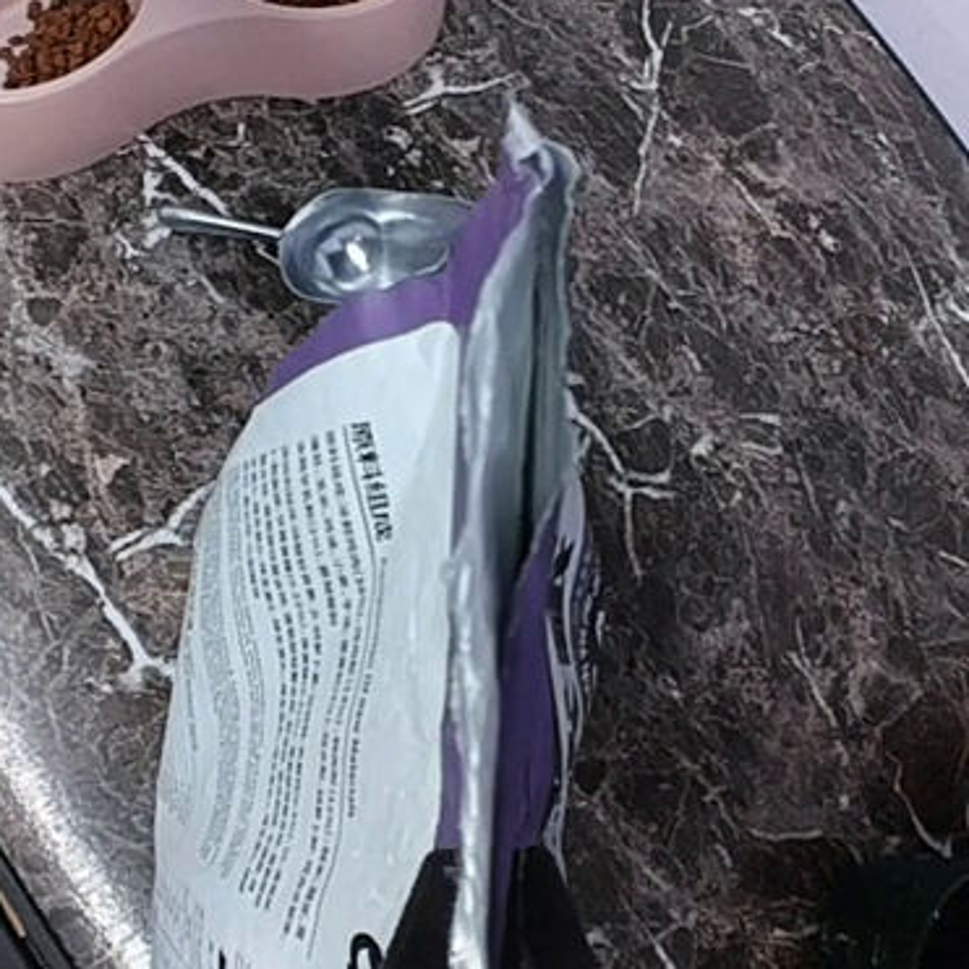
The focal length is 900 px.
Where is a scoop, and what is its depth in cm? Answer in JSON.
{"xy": [359, 238], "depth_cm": 40.0}
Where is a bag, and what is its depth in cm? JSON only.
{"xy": [325, 664], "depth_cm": 14.2}
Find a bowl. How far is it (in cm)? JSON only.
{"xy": [168, 77], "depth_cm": 40.4}
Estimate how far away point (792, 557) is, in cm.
43.4
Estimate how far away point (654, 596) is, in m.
0.412
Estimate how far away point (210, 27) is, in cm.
39.3
